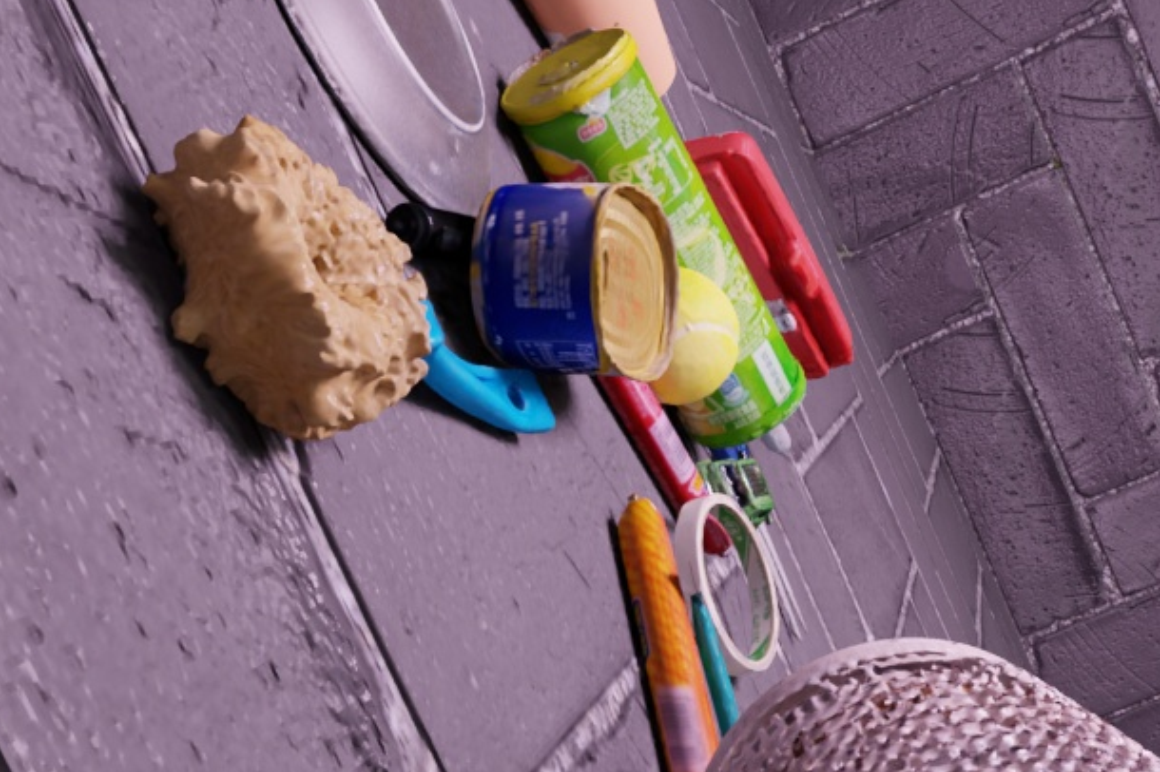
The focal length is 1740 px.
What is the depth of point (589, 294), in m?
0.658
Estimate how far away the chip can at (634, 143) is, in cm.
88.8
